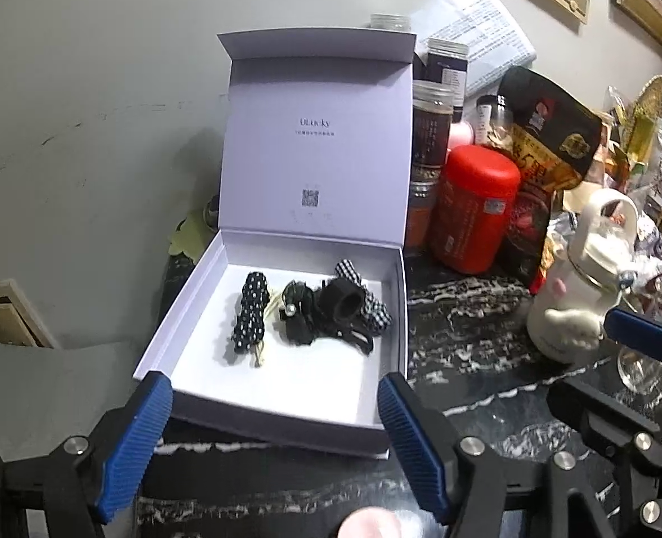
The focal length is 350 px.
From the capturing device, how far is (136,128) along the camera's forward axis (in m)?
0.442

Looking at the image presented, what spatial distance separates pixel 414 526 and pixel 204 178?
54.6cm

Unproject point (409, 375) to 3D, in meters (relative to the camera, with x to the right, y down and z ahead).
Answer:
(0.082, 0.106, 0.335)

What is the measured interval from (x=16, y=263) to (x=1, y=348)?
23.4 centimetres

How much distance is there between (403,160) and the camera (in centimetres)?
37.8

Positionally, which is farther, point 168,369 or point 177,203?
point 177,203

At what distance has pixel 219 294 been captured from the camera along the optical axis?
403 millimetres

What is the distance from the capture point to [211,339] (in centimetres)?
35.1

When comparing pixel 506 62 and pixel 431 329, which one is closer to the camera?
pixel 431 329

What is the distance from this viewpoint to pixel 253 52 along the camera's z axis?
360 mm

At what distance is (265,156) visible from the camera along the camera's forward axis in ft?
1.280

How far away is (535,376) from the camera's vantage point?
332mm

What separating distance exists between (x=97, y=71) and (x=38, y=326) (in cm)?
62.7

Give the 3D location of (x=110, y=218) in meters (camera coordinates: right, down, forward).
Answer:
(-0.386, -0.095, 0.519)

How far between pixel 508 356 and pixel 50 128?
0.732m

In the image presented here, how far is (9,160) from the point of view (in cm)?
38.6

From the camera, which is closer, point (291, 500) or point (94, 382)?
point (291, 500)

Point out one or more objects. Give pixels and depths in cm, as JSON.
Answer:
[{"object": "dark marbled tabletop", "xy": [468, 324], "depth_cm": 39.0}, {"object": "hair accessories", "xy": [307, 309], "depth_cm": 36.0}, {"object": "open lavender box", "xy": [196, 309], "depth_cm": 36.2}]
